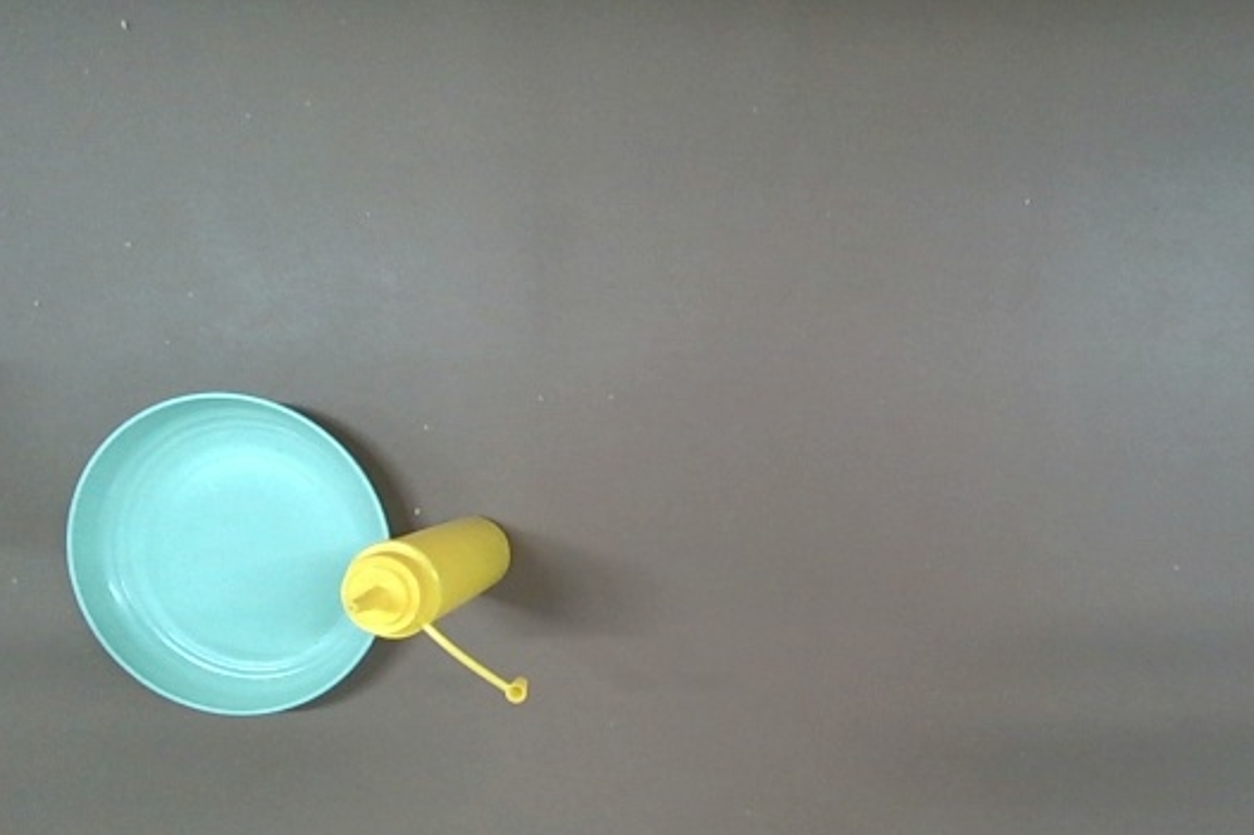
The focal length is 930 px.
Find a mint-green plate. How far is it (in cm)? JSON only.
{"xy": [222, 514], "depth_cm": 57.4}
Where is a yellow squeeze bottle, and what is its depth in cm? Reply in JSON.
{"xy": [404, 580], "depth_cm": 43.3}
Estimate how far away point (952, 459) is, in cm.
57.1
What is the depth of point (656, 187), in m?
0.551
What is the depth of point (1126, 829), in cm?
60.2
